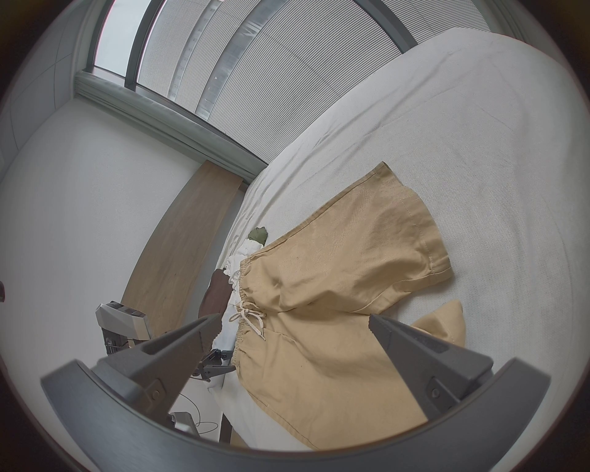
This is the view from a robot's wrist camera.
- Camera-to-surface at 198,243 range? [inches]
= 39.1
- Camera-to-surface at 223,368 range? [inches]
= 11.5
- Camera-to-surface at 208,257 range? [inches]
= 39.9
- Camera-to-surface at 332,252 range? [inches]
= 10.1
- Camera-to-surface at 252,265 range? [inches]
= 16.8
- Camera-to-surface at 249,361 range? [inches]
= 11.6
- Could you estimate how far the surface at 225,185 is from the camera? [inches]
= 50.1
